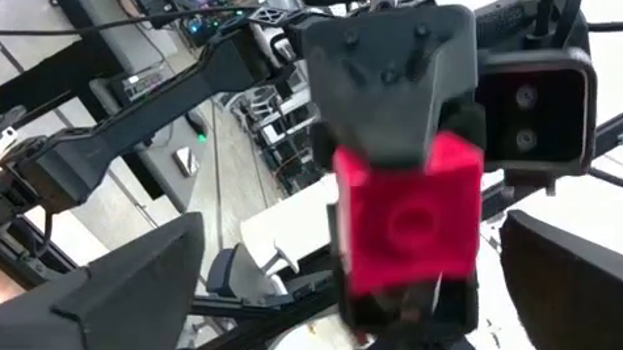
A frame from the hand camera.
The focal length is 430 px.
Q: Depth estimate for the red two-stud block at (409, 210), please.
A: 10.0 cm.
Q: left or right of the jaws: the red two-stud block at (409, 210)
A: Right.
